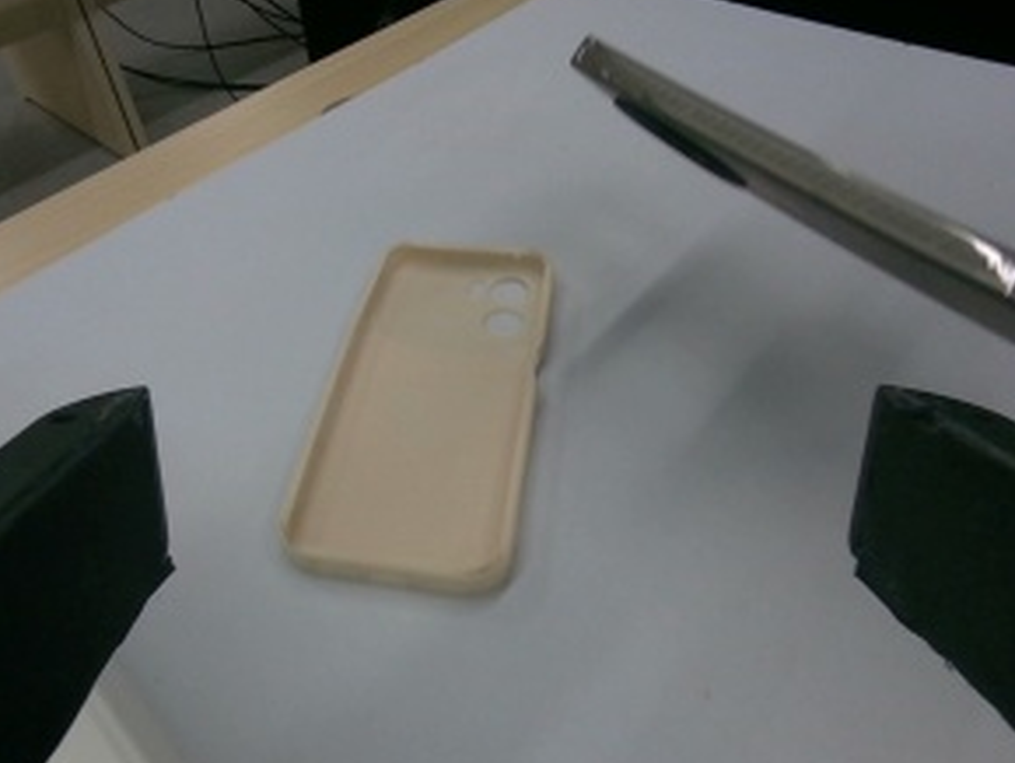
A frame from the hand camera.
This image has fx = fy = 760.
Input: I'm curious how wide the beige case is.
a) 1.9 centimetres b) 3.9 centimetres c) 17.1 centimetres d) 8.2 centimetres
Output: d
